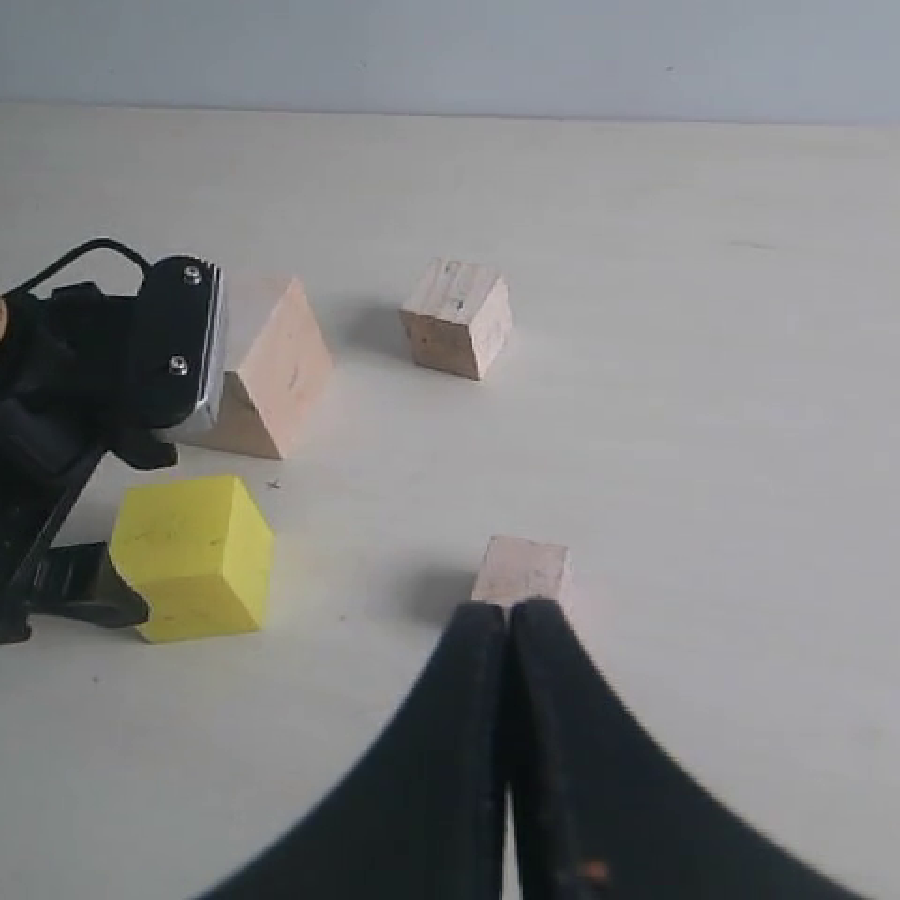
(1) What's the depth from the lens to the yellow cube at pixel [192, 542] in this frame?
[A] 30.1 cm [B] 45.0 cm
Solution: [B]
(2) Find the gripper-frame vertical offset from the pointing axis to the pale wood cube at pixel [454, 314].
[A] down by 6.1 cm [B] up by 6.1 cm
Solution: [A]
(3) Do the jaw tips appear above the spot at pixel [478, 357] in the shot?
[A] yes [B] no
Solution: [B]
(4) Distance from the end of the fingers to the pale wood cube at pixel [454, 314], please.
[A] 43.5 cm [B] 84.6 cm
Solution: [A]
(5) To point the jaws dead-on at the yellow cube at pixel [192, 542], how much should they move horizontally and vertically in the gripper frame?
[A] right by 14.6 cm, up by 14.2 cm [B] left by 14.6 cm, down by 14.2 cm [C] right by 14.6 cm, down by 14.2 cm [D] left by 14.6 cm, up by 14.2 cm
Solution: [B]
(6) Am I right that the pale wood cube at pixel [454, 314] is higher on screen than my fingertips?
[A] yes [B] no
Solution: [A]
